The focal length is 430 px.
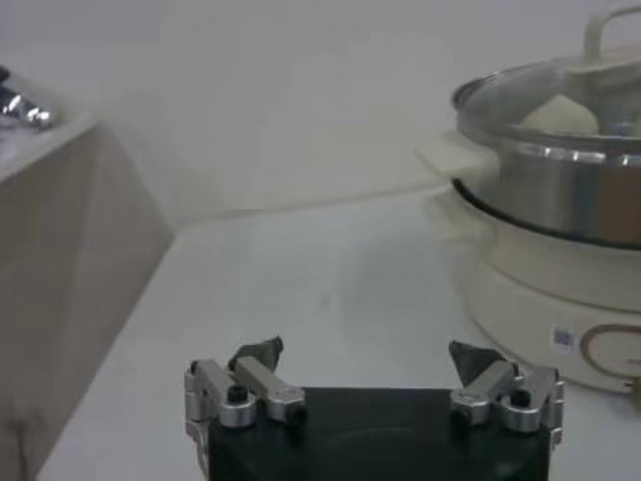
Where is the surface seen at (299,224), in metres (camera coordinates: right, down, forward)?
(-0.032, -0.026, 0.699)

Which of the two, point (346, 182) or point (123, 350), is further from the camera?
point (346, 182)

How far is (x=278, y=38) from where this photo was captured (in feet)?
2.07

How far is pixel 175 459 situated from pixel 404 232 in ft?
1.32

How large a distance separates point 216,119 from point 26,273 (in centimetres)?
47.2

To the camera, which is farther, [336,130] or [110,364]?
[336,130]

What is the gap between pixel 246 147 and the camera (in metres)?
0.71

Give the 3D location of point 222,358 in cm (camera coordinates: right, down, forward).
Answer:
(-10.3, 12.5, 46.2)

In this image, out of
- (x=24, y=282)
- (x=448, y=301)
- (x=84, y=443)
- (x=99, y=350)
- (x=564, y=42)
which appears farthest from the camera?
(x=99, y=350)

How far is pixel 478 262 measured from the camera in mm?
390

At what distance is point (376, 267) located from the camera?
556 millimetres

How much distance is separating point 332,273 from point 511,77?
0.31 m

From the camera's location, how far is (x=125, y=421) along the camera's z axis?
0.41m

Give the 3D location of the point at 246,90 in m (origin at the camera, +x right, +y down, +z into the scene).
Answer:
(-0.113, -0.229, 0.667)

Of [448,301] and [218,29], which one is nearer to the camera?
[448,301]

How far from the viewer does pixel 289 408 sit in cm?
14.8

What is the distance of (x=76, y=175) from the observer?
2.409ft

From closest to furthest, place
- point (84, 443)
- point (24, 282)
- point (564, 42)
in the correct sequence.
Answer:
1. point (84, 443)
2. point (564, 42)
3. point (24, 282)

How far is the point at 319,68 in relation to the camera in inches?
25.62

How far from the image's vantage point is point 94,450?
39.0cm

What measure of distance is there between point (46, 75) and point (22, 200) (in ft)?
0.73

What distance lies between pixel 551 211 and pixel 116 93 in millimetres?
639

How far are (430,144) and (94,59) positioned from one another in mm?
545
